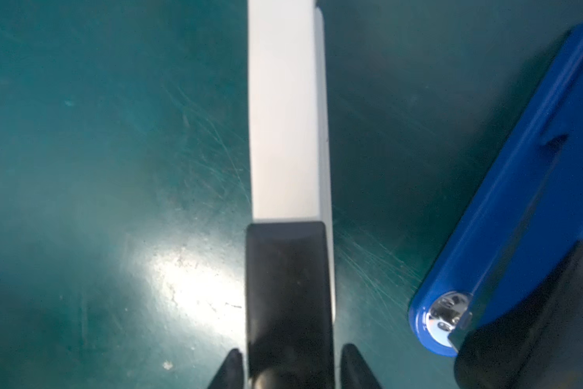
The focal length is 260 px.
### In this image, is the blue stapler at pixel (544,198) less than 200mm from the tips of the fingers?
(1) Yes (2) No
(1) Yes

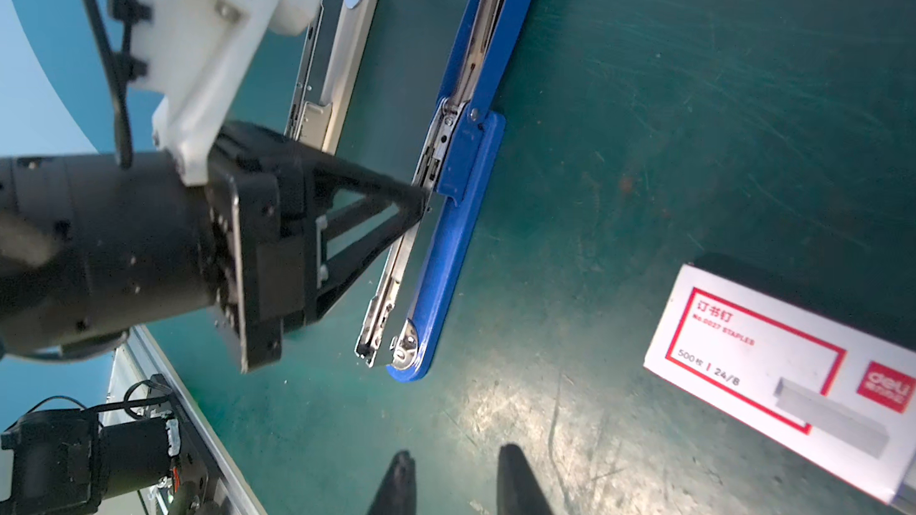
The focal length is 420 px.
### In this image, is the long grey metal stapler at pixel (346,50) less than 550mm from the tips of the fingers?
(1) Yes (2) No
(1) Yes

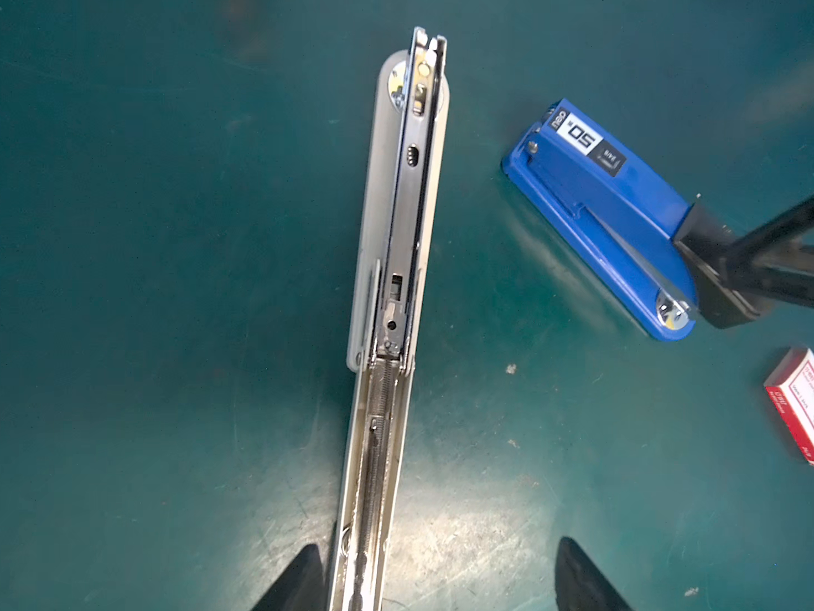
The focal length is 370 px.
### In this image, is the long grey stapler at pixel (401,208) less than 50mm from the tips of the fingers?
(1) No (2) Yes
(1) No

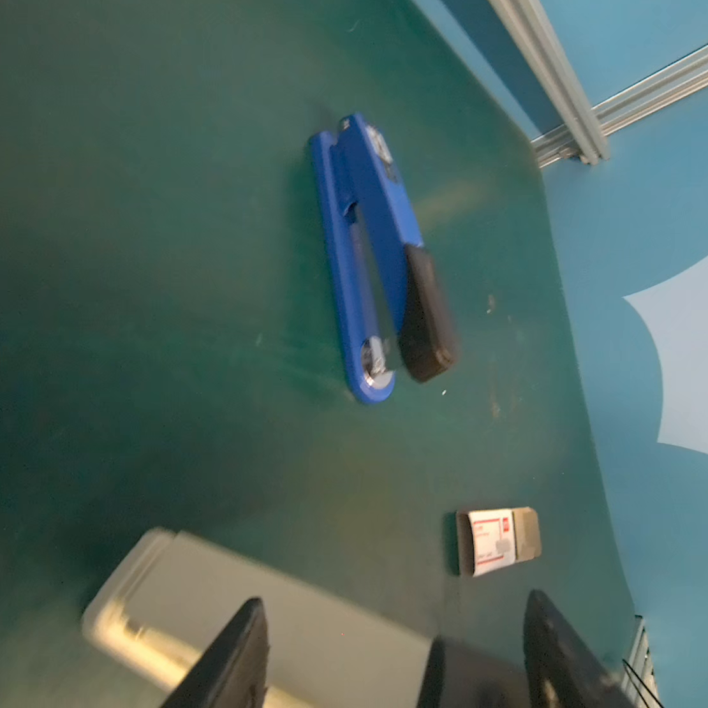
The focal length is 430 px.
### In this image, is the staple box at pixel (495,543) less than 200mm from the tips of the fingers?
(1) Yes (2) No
(2) No

